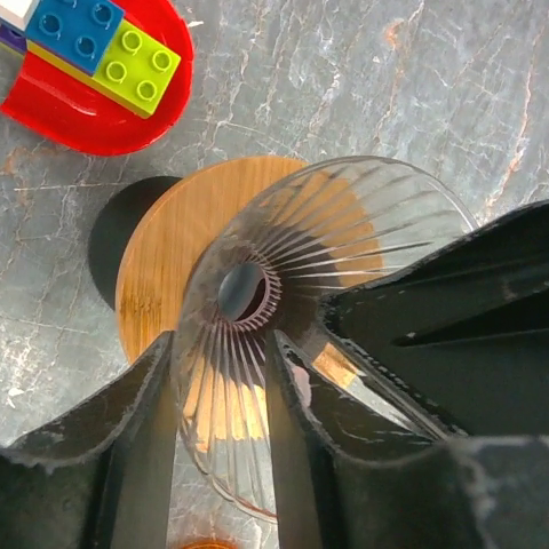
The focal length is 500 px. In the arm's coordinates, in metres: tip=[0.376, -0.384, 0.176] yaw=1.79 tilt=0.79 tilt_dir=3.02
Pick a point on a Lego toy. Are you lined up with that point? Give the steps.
Lego toy: at (95, 54)
Going straight down, the gripper lands at: (200, 321)
Offset right in the image ~ -0.026 m
Offset up in the image ~ 0.106 m
Image right, in the arm's axes = (cos(yaw), sin(yaw)) = (cos(1.79), sin(1.79)) = (-0.217, 0.976)
Image up, in the arm's axes = (-sin(yaw), cos(yaw)) = (-0.976, -0.217)
Move = offset right * image right + offset up * image up = -0.026 * (-0.217, 0.976) + 0.106 * (-0.976, -0.217) = (-0.098, -0.048) m
New position = tip + move = (0.376, -0.384) + (-0.098, -0.048) = (0.278, -0.432) m
Length of the move = sqrt((-0.098)**2 + (-0.048)**2) = 0.109 m
Lined up (within 0.02 m)? 0.109 >= 0.02, so no
